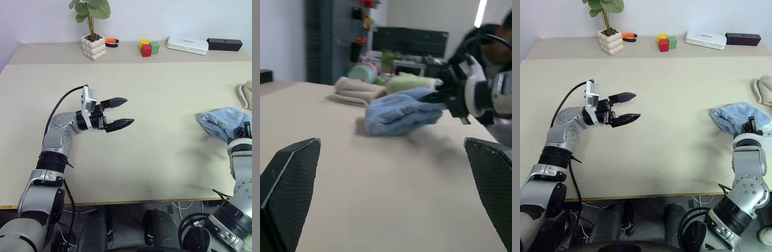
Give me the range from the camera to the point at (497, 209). 7.7 centimeters
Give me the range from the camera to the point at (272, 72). 69.8 centimeters
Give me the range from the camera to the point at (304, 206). 7.8 centimeters
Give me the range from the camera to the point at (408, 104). 37.4 centimeters
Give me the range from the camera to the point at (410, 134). 40.8 centimeters
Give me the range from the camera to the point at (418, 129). 43.4 centimeters
